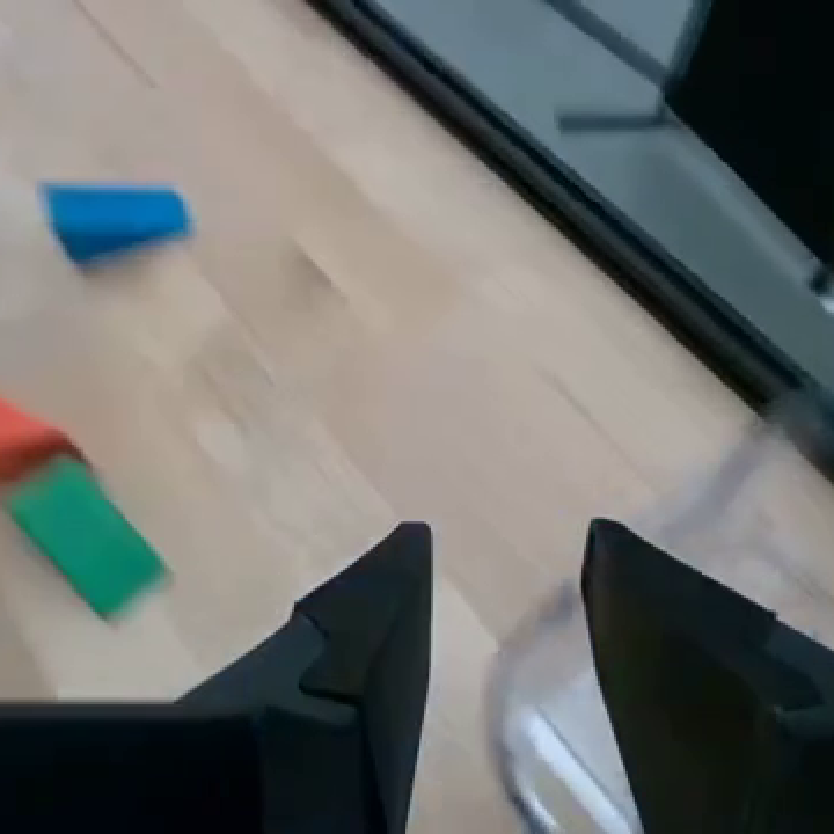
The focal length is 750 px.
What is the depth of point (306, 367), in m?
0.343
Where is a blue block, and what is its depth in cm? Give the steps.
Position in the image: (110, 218)
Endpoints: (54, 228), (176, 193)
Size in pixels = √((176 − 54)² + (228 − 193)²) = 127 px
Actual size ≈ 6.2 cm
Depth = focal length × actual size / size in pixels = 750 × 6.2 / 127 = 36.6 cm
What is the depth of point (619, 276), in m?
0.365
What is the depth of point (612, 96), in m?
1.701
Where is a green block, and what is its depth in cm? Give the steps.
Position in the image: (63, 510)
Endpoints: (37, 476), (133, 596)
Size in pixels = √((133 − 37)² + (596 − 476)²) = 154 px
Actual size ≈ 5.9 cm
Depth = focal length × actual size / size in pixels = 750 × 5.9 / 154 = 28.7 cm
